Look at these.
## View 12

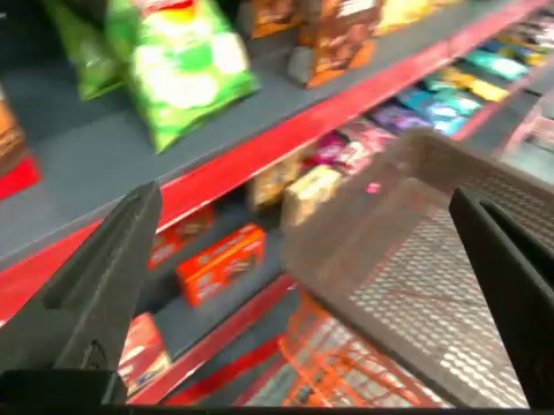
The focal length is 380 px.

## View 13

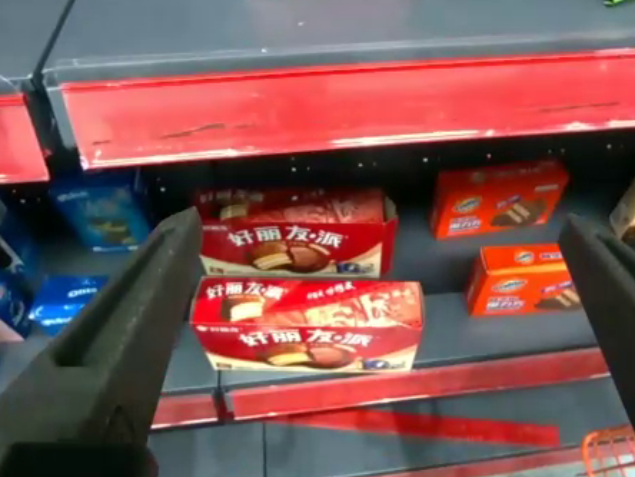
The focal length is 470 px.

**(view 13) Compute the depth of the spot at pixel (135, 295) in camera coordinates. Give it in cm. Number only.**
9.2

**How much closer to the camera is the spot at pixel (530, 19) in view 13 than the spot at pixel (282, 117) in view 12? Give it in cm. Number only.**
21.8

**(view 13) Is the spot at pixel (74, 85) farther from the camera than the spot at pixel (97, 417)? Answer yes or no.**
yes

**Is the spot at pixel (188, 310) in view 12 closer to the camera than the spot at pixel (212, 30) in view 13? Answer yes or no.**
no

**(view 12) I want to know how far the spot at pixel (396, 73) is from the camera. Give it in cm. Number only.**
56.9

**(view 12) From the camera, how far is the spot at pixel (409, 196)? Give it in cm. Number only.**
53.3

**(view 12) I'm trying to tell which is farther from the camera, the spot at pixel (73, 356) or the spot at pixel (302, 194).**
spot at pixel (302, 194)

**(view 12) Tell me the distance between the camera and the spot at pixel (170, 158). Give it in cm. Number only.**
40.2

